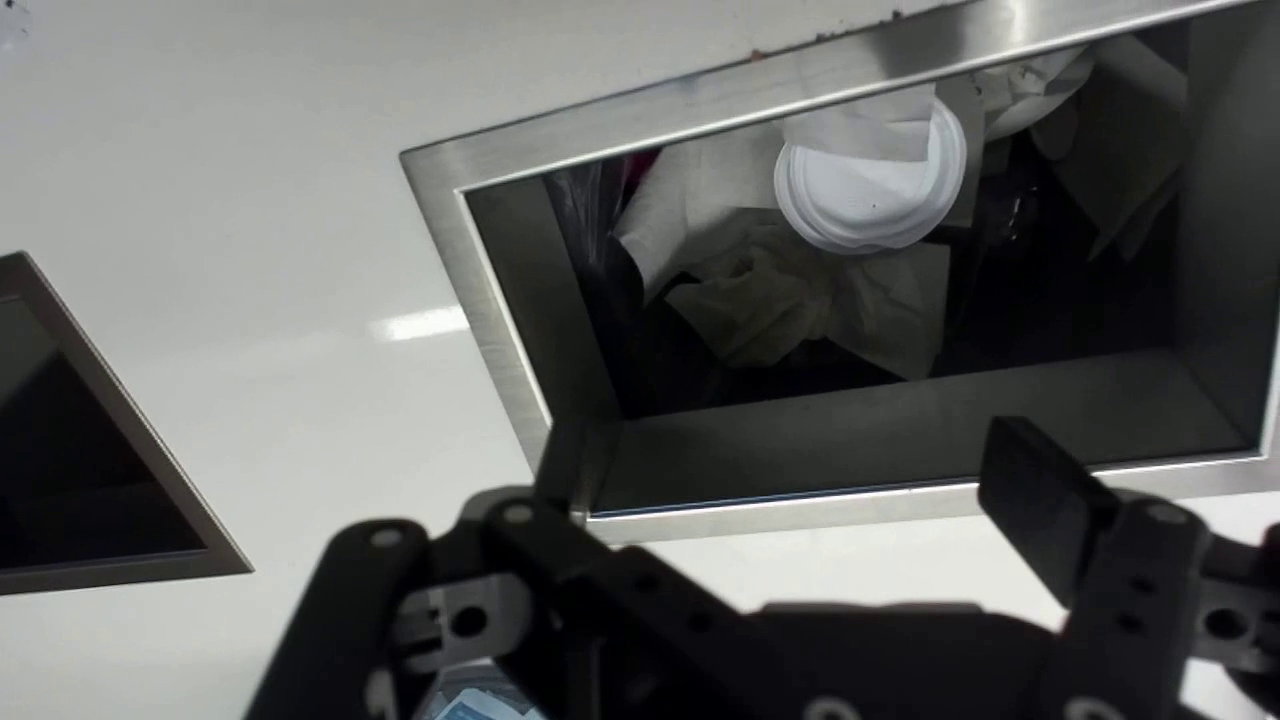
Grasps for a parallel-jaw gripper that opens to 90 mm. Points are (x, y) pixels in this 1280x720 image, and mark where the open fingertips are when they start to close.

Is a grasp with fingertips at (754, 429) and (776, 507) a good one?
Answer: No

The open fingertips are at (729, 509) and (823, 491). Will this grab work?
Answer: No

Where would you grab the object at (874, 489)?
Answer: [[767, 463], [783, 536]]

